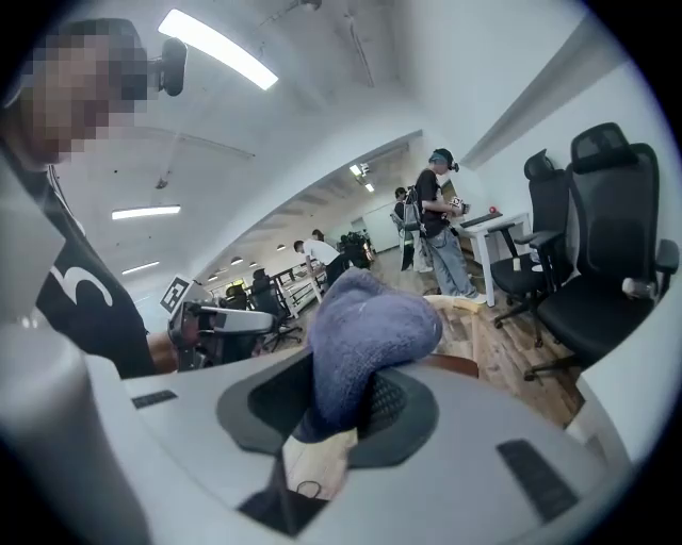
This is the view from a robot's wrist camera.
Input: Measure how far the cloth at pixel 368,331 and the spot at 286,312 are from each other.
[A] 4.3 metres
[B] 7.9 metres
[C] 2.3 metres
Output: C
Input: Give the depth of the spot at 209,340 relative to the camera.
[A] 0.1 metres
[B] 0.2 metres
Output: B
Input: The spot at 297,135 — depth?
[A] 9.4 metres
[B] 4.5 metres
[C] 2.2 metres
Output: C
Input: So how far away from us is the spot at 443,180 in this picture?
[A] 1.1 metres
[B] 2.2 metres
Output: B
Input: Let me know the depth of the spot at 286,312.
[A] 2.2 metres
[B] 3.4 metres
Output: A
